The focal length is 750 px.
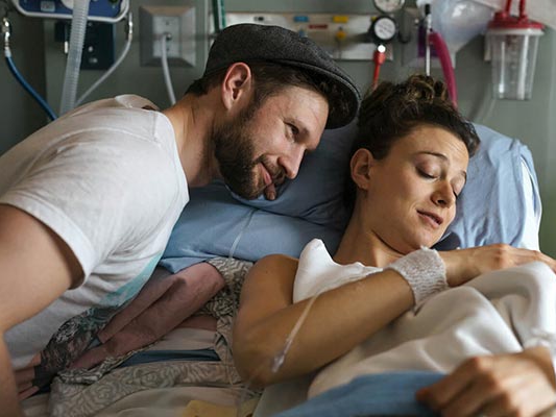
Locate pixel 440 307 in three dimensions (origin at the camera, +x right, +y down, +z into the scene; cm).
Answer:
(25, 15, 115)

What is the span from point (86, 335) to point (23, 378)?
15 cm

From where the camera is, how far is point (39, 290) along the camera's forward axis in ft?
3.71

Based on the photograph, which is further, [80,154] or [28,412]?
[28,412]

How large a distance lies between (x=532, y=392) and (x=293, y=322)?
1.30ft

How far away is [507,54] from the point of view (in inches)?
91.4

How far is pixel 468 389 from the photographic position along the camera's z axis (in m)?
0.93

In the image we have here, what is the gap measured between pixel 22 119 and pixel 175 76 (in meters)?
0.51

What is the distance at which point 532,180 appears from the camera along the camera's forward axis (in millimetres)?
1931

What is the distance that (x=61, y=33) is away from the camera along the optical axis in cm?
228

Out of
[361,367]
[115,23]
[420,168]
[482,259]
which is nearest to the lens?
[361,367]

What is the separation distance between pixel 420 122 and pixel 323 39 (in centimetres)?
78

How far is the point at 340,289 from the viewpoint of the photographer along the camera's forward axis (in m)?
1.23

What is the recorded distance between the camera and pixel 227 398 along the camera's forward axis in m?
1.45

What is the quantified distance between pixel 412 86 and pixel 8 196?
1.04 m

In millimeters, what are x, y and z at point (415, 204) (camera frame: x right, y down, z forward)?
(293, -8, 1585)

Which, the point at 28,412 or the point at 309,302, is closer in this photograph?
the point at 309,302

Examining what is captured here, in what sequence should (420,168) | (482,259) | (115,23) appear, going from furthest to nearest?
(115,23)
(420,168)
(482,259)

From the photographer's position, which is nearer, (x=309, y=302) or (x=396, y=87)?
(x=309, y=302)

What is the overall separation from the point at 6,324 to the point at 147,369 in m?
0.46

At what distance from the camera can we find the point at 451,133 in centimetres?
167

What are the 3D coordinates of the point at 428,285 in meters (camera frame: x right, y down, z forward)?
(0.25, 0.13, 1.24)

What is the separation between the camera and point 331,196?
1.85 metres
